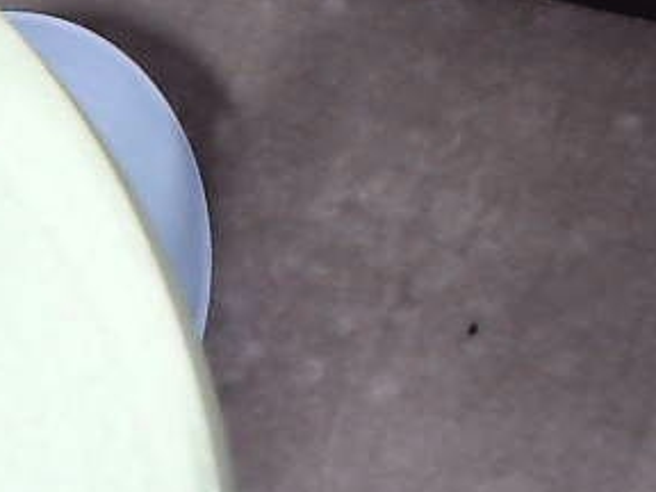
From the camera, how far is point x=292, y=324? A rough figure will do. 35 cm.
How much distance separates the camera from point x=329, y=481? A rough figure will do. 34 cm.
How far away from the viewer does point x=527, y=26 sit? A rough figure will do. 34 cm.
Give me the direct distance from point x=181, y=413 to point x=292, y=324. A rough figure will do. 23 cm.
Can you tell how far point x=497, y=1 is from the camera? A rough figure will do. 35 cm.
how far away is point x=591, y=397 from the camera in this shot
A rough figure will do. 32 cm.
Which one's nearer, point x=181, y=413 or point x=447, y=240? Point x=181, y=413.
